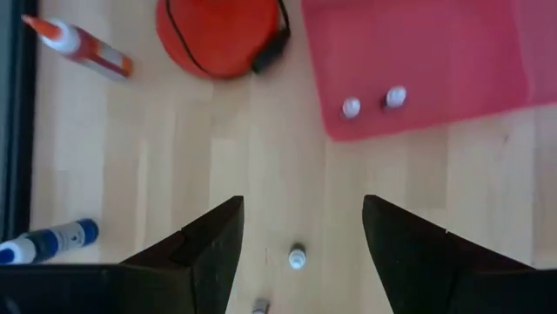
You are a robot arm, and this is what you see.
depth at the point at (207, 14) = 32 cm.
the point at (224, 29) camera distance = 32 cm.
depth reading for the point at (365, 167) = 33 cm.
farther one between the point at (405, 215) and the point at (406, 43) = The point at (406, 43).
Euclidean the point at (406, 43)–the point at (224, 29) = 21 cm.
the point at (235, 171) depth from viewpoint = 35 cm.
